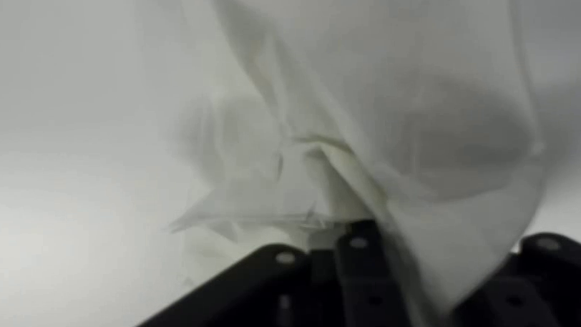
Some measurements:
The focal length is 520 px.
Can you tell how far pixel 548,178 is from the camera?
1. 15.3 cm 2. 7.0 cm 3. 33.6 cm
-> 1. 15.3 cm
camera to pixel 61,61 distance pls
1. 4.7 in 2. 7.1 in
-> 2. 7.1 in
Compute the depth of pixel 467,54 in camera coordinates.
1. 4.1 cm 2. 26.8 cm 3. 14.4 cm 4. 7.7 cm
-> 3. 14.4 cm
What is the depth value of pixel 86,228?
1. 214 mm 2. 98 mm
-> 1. 214 mm
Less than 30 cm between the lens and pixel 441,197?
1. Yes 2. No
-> 1. Yes
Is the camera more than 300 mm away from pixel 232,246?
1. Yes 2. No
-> 2. No
